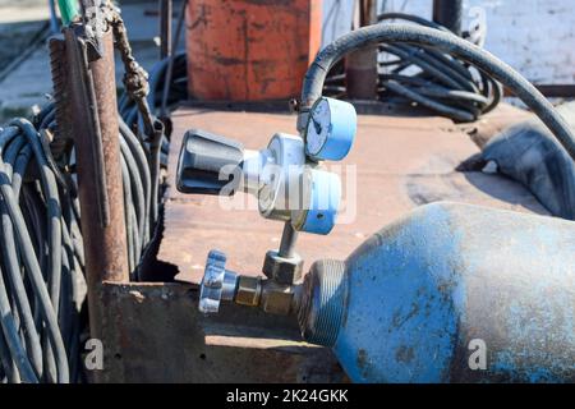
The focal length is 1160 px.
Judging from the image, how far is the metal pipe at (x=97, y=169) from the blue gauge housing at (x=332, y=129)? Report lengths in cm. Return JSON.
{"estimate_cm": 31.2}
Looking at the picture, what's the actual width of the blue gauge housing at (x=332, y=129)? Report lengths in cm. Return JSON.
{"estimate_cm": 5.6}
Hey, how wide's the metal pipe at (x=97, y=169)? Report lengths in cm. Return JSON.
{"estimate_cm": 4.4}
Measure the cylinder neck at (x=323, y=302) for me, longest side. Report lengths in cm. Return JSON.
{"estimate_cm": 8.2}
